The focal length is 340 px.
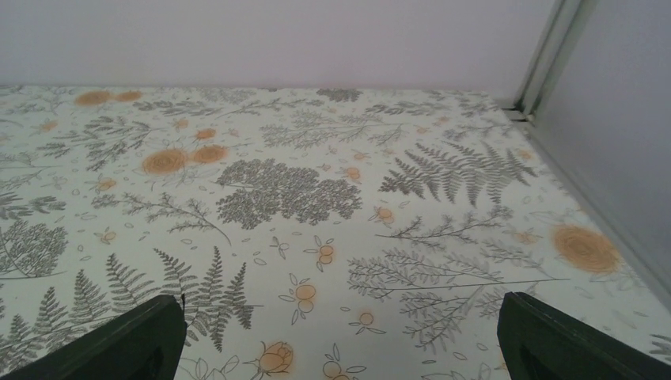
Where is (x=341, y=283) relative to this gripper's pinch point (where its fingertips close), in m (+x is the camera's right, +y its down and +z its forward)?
(0.001, 0.027, 0.133)

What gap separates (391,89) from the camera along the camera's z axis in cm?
46.3

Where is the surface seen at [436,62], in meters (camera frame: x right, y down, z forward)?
(0.130, -0.171, 0.441)

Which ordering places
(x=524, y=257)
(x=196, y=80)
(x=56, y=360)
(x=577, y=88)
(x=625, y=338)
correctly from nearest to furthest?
(x=56, y=360), (x=625, y=338), (x=524, y=257), (x=577, y=88), (x=196, y=80)

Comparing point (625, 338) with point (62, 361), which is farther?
point (625, 338)

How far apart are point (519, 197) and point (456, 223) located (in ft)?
0.244

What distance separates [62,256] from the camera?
9.30 inches

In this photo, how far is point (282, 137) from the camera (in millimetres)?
359

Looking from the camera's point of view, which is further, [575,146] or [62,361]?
[575,146]

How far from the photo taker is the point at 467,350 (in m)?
0.197

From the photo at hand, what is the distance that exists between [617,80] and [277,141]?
1.147 ft

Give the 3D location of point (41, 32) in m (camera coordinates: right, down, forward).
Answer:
(-0.343, -0.186, 0.391)

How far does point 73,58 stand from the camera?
41.1 centimetres

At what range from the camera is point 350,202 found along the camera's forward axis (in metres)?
0.288

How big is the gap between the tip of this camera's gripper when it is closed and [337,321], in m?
0.121

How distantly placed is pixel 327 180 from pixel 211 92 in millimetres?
228

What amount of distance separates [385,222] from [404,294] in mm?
66

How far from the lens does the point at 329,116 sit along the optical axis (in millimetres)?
394

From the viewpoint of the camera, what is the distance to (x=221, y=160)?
32.5cm

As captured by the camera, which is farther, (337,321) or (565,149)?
(565,149)

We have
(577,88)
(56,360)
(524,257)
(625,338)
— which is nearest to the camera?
(56,360)

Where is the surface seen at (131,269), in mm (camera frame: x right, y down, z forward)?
(-141, 52, 231)

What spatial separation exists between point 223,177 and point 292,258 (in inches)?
4.44

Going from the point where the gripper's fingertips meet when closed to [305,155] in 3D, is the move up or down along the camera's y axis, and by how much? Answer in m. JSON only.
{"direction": "up", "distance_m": 0.071}

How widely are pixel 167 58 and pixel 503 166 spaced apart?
40.9 centimetres

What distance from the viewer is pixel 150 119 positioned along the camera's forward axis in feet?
1.236

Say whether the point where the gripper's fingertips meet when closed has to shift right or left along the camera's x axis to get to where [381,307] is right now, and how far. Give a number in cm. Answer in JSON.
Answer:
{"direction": "right", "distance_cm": 2.7}
